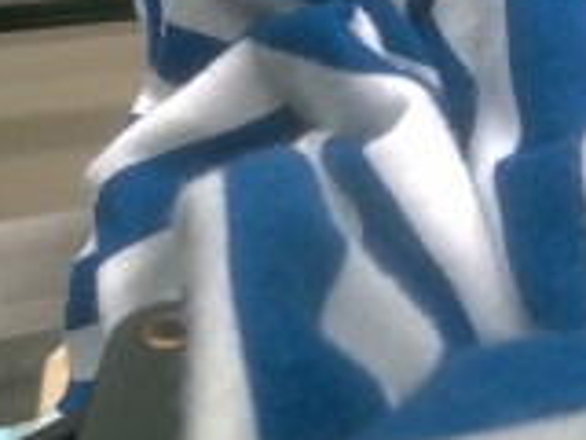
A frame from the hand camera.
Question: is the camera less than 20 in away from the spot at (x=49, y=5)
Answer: No

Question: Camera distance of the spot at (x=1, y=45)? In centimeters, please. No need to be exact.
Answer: About 137 cm.

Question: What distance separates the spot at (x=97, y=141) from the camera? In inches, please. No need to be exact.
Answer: Estimated at 58 in.

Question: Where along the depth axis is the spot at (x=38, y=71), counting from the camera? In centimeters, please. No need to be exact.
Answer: The camera is 140 cm from the spot at (x=38, y=71).

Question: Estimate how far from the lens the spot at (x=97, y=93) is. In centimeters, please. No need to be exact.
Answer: Close to 144 cm.

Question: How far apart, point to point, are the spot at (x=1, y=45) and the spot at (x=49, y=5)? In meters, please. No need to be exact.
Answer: It comes to 0.37 m.

